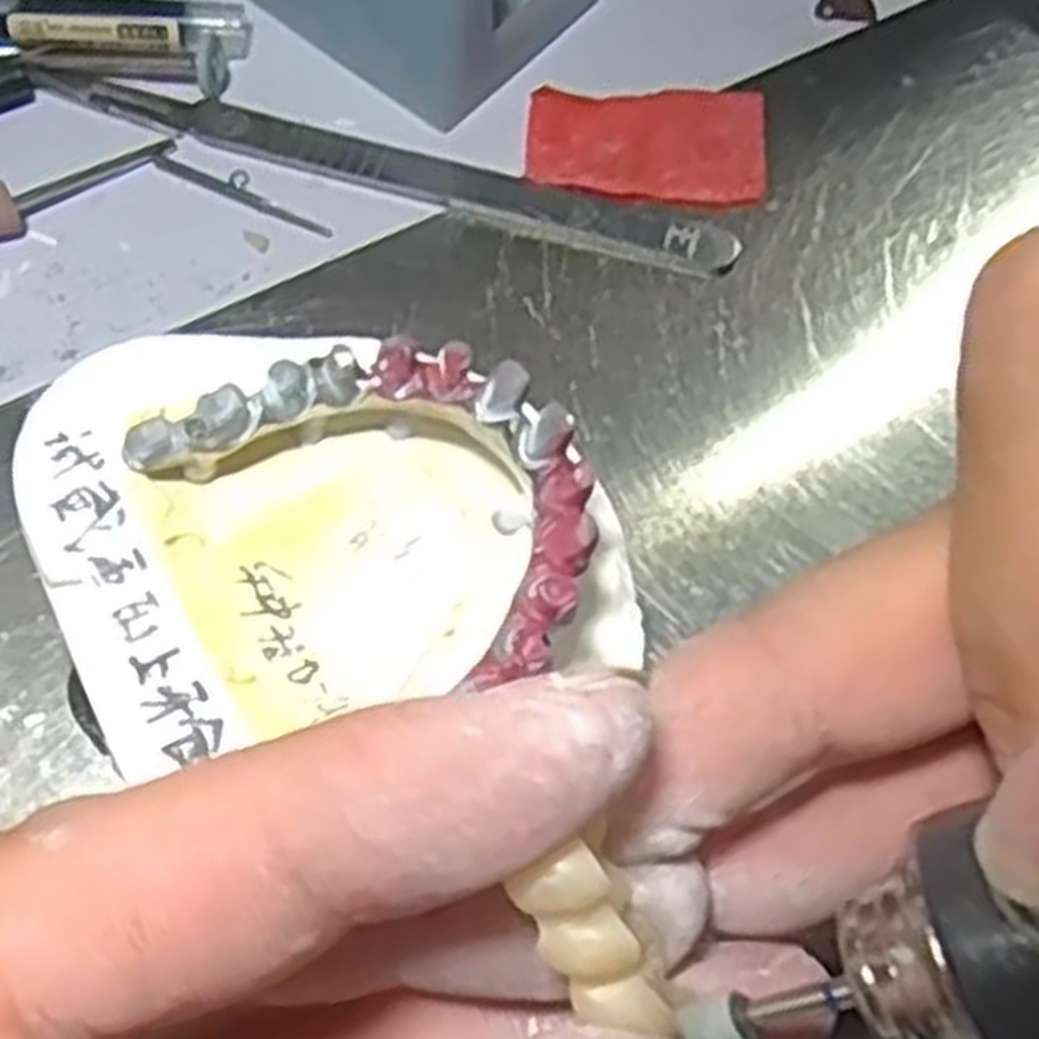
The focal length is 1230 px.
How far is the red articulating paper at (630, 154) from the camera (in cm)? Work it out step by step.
Edge pixels: (525, 145), (765, 149)
Actual size: about 4.4 cm
Size in pixels = sqrt((765 - 525)^2 + (149 - 145)^2) = 240 px
Depth = focal length * actual size / size in pixels = 1230 * 4.4 / 240 = 22.6 cm
